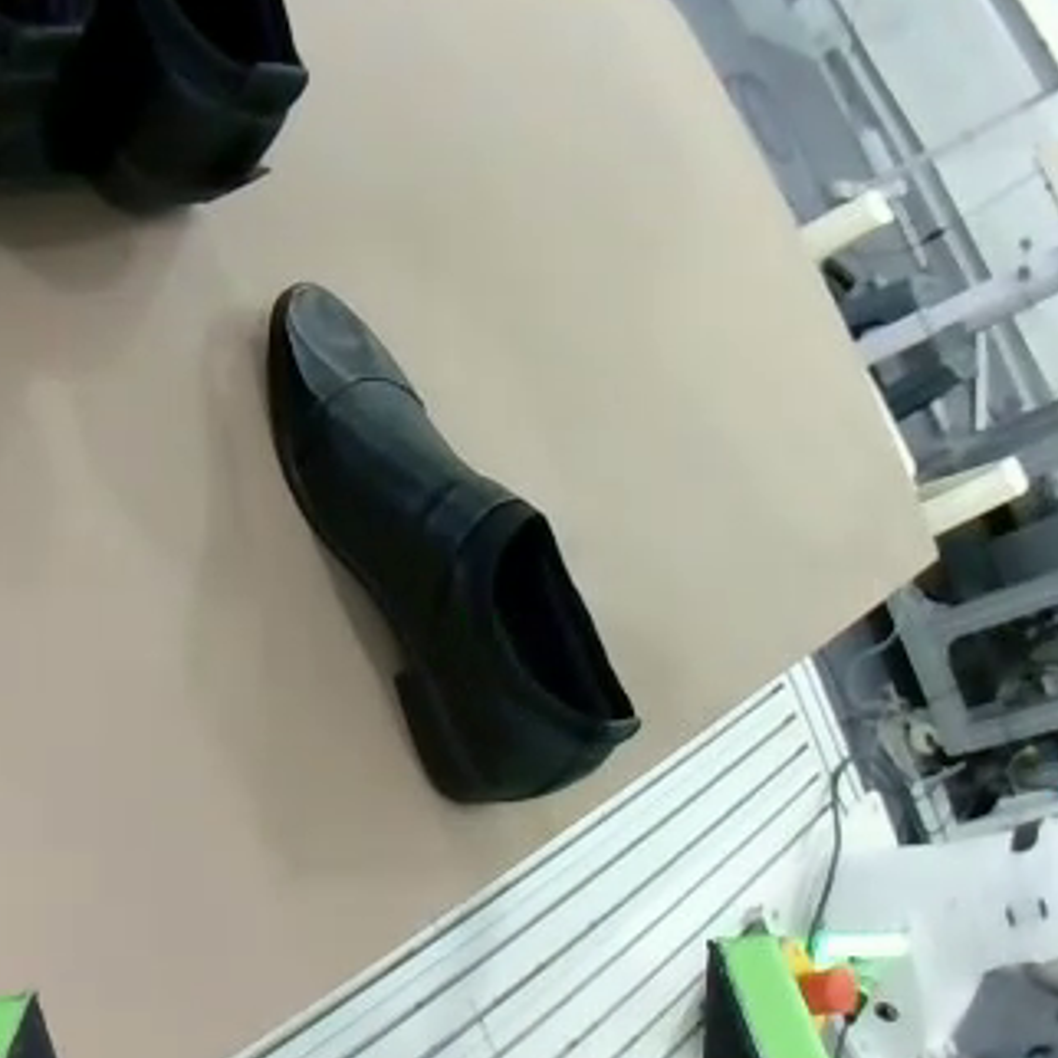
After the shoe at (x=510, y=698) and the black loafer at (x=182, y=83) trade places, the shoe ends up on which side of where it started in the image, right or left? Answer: Left.
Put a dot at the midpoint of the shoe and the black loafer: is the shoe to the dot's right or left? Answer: Right.
